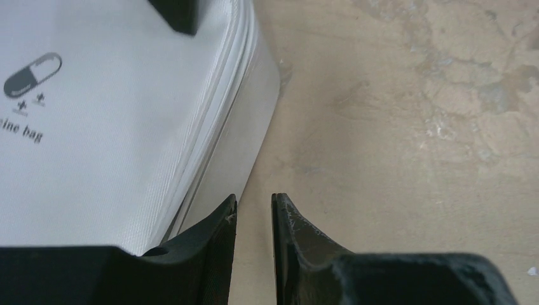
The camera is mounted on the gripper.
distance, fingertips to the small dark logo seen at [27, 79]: 0.172 metres
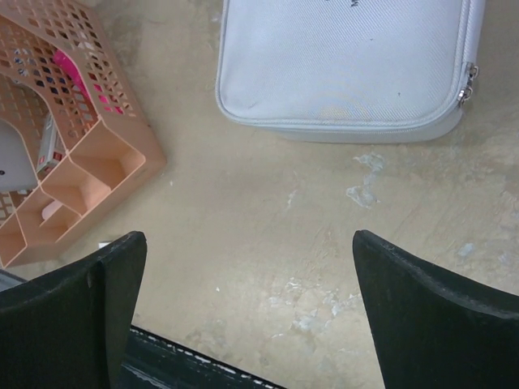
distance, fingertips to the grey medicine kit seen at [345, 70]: 0.207 metres
